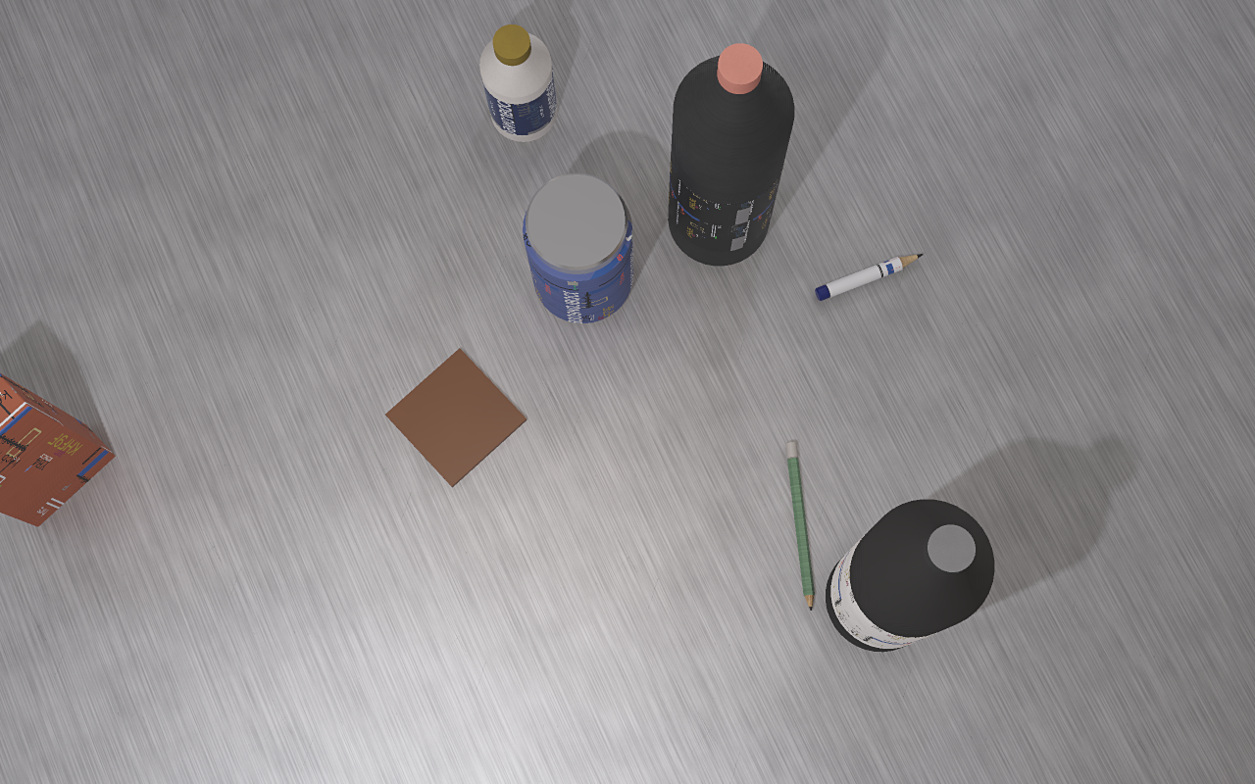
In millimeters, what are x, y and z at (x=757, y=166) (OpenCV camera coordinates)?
(93, -163, 1139)

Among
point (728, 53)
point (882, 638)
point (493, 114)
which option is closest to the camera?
point (728, 53)

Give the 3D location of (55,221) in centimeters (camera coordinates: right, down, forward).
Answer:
(-49.7, -14.8, 137.4)

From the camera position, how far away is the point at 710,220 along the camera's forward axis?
1250mm

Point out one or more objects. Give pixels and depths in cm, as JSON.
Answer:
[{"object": "tile", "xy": [456, 417], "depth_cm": 132.6}, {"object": "marker", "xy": [864, 276], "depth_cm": 134.4}]

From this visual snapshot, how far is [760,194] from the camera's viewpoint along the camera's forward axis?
1.21m

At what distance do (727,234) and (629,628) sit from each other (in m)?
0.33

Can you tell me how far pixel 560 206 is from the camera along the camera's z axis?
1.22m

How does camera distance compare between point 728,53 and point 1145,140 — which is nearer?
point 728,53

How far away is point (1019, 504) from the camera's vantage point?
131.1 cm

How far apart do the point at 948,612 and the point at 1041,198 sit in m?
0.48

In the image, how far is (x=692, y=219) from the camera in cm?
126.6

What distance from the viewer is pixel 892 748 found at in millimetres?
1267

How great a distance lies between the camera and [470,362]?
1.34 m

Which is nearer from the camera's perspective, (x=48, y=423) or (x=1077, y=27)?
(x=48, y=423)

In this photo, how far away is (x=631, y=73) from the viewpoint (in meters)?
1.40

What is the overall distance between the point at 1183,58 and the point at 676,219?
48.5 centimetres

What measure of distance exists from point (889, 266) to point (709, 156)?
27.8 cm
